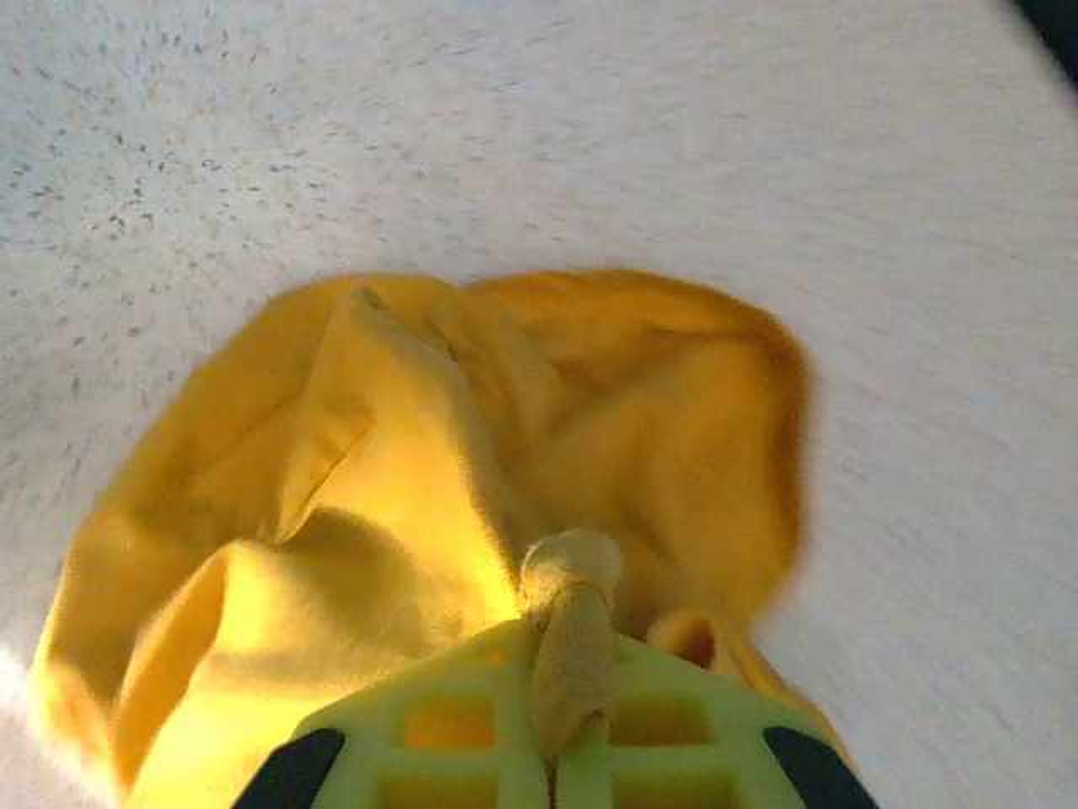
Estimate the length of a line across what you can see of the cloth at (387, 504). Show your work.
Actual size ~ 29.1 cm
Edge pixels: (47, 620), (804, 363)
Apparent size = sqrt((804 - 47)**2 + (620 - 363)**2) = 799 px
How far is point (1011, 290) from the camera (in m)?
0.346
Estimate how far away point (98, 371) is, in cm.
23.7
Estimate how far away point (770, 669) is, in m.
0.284
